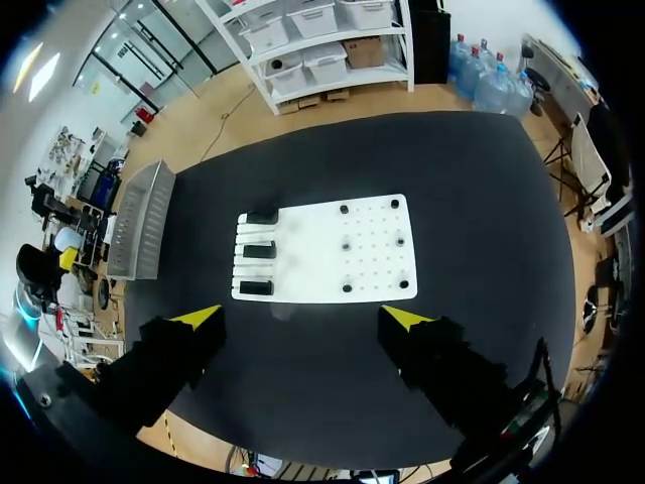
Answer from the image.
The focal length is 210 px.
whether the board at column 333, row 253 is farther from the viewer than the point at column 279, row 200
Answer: Nope
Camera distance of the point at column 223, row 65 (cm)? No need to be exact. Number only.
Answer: 228
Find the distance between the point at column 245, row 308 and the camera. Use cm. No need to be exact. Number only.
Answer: 34
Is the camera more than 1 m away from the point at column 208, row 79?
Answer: Yep
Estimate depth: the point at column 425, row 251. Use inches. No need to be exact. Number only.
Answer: 11
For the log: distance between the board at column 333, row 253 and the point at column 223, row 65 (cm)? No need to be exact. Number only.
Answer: 355
